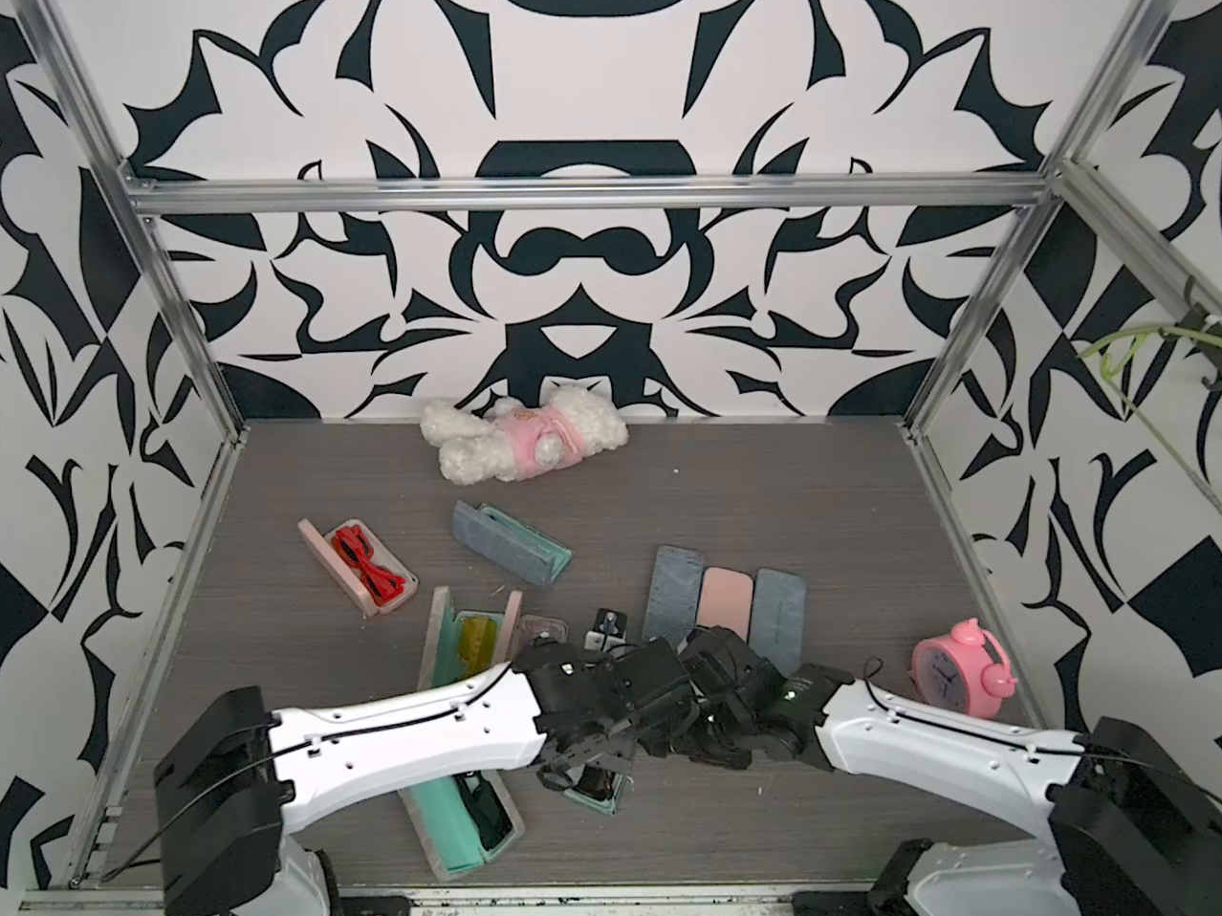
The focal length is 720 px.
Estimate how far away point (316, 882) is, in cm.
60.1
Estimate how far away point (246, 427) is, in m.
1.243
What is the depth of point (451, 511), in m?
1.015
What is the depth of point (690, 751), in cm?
75.5
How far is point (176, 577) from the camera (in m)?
1.089
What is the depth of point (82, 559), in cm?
89.1
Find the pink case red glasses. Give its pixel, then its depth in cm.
(378, 581), 100.7 cm
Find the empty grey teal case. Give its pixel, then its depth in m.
(495, 534), 0.991 m
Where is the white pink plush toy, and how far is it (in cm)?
(513, 438), 107.9 cm
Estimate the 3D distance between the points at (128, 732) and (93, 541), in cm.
25.5
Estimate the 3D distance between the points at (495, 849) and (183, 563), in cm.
65.5
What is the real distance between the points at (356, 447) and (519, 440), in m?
0.333
